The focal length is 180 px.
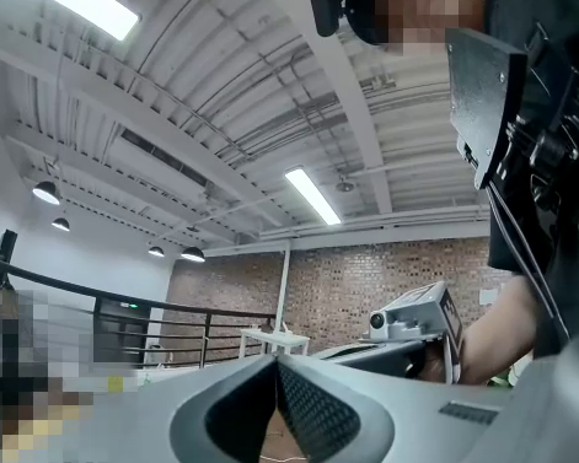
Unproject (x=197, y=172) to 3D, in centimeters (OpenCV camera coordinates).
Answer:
(-207.4, -139.6, 393.9)

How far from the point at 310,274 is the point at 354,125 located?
12.527ft

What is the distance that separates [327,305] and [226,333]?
266.5cm

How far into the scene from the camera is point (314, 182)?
3110mm

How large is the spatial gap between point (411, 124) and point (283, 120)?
81.49 inches

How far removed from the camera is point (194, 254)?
16.942ft

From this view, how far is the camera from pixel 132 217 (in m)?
4.831

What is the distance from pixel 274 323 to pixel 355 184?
4.217 metres

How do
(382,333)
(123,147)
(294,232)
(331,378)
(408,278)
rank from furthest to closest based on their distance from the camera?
(294,232) > (408,278) > (123,147) > (382,333) > (331,378)

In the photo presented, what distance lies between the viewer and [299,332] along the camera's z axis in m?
4.515

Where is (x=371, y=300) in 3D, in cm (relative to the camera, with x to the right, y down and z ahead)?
(200.8, 161.2, 408.4)

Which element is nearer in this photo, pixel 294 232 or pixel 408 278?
pixel 408 278

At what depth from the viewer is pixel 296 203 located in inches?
193.68

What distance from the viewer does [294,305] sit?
492.7 cm

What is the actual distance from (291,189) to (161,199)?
346.1cm

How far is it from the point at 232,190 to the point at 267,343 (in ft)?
12.419

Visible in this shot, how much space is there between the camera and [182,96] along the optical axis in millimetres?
2494

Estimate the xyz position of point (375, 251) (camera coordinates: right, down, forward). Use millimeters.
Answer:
(2233, 470, 4588)

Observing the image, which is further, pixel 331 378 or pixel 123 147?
pixel 123 147

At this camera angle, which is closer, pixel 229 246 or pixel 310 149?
pixel 310 149

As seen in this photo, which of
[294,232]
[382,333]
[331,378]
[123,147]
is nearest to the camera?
[331,378]

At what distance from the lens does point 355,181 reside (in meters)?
3.939

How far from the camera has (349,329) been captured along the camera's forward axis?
399.1 centimetres
